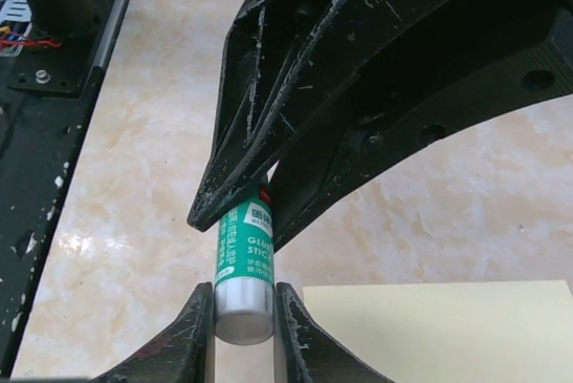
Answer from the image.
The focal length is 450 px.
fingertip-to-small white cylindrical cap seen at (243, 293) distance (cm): 2
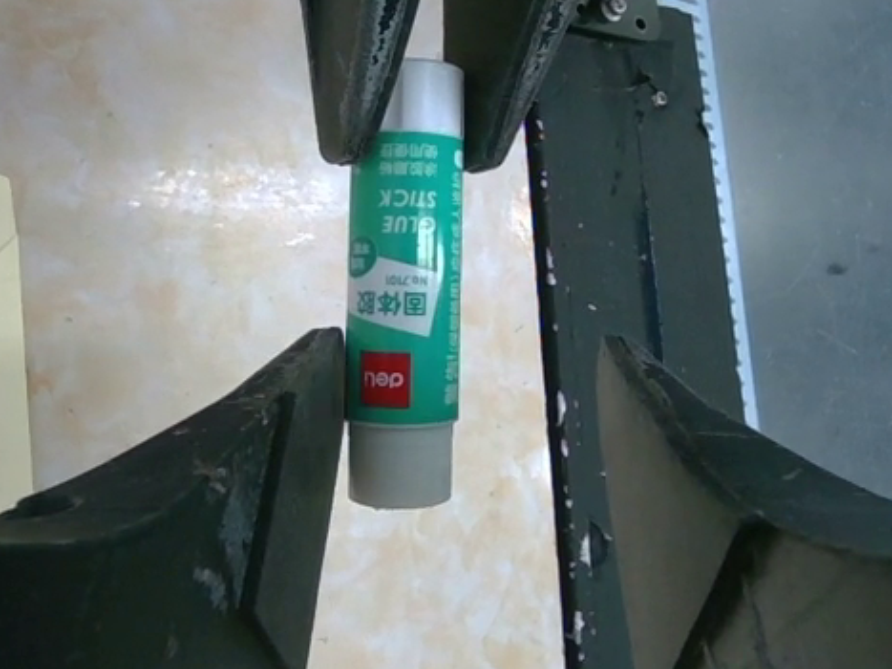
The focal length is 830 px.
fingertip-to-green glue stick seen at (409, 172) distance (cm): 4
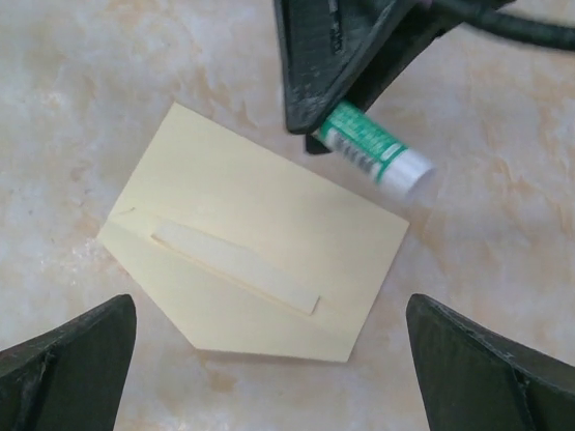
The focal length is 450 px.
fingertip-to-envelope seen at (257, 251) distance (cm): 21
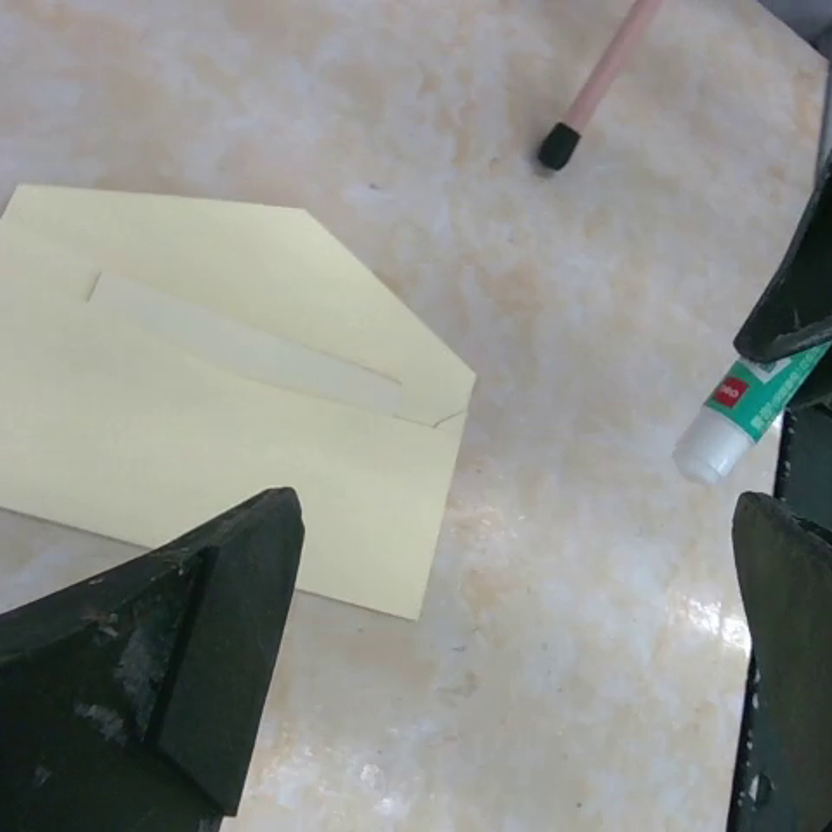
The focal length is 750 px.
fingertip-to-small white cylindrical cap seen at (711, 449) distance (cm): 9
